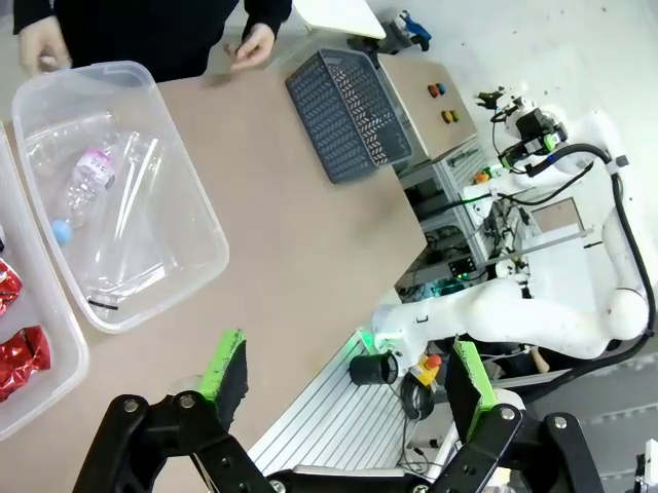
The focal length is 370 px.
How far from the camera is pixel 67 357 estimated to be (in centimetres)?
34.4

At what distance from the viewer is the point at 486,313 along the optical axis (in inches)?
29.89

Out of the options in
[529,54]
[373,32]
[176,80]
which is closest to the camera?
[176,80]

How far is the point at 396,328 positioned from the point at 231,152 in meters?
0.615

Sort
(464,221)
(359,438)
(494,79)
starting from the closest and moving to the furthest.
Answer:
(359,438), (464,221), (494,79)

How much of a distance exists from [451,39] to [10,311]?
11.149 ft

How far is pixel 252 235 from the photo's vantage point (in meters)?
0.644

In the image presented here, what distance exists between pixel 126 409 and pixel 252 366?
1.665ft

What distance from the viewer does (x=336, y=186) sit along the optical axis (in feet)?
2.786

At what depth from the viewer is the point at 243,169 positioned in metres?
0.667

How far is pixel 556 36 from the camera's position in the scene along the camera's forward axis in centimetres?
216.2

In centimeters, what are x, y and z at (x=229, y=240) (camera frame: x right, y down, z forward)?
(-16.5, -1.9, 60.7)

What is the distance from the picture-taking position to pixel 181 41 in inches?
22.40

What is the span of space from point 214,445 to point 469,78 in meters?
3.384

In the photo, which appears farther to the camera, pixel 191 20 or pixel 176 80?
pixel 176 80

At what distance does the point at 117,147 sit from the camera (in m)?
0.495

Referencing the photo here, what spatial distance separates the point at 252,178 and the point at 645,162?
2941 millimetres

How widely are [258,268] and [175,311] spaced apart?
0.175 meters

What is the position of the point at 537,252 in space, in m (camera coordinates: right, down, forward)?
(1.100, 0.001, 1.761)

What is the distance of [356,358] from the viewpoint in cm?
93.9

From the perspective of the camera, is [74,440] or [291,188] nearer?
[74,440]

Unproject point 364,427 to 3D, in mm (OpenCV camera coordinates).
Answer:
(94, 464, 907)

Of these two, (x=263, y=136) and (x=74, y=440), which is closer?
(x=74, y=440)
